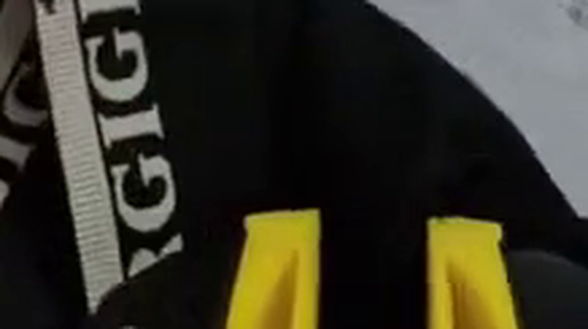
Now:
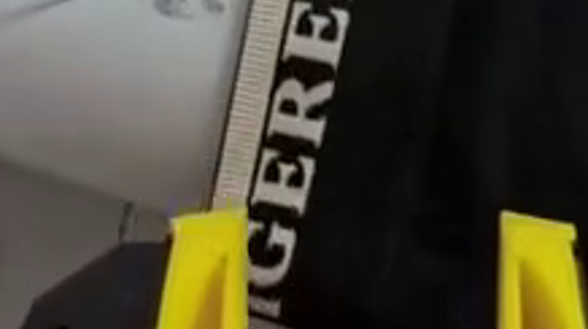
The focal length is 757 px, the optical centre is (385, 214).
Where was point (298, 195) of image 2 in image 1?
out of view
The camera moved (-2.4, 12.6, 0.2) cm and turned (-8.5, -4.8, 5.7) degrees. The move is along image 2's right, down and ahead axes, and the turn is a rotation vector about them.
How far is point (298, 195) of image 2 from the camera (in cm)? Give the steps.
Same point in image 1: out of view, so can't triangulate
Depth by eye ≈ 17.2 cm
